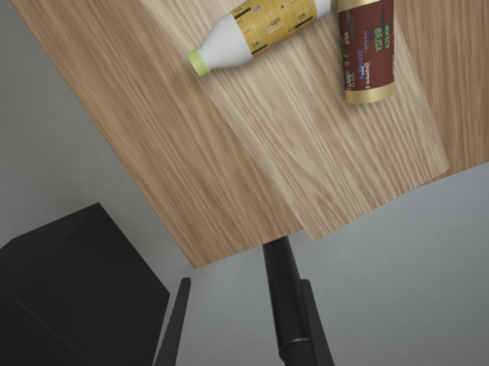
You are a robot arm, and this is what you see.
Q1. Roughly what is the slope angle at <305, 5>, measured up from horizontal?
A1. 16°

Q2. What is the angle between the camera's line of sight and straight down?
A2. 26°

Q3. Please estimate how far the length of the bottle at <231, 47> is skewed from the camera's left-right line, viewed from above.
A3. 29°

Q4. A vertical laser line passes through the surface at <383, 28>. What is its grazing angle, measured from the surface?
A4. 77°

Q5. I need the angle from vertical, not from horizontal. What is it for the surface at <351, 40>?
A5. 34°

